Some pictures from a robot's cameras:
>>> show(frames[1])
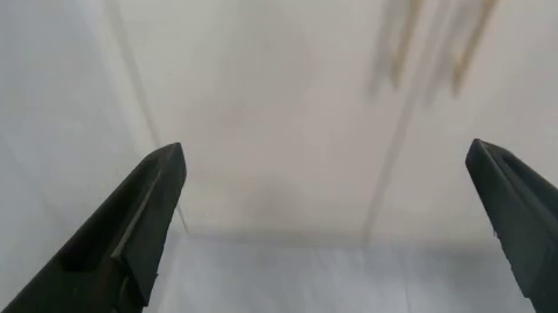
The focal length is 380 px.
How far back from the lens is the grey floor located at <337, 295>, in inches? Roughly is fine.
34 inches
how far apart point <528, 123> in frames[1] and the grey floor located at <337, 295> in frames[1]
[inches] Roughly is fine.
22 inches
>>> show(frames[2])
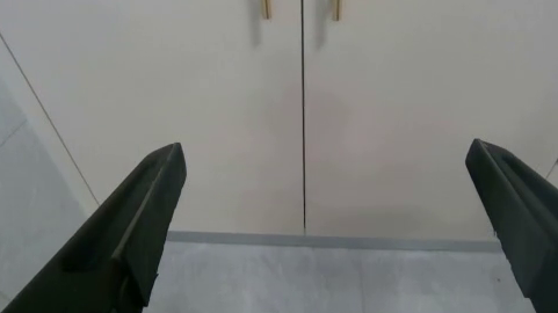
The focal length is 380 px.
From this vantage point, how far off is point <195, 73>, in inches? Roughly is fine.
20 inches
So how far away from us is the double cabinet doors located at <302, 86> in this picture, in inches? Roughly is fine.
20 inches
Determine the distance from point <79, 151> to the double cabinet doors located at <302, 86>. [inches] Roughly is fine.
15 inches
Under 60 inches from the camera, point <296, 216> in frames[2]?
yes
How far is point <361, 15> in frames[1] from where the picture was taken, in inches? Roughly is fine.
17 inches
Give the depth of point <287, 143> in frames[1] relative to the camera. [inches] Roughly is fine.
23 inches
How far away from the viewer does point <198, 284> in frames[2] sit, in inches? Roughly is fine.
32 inches
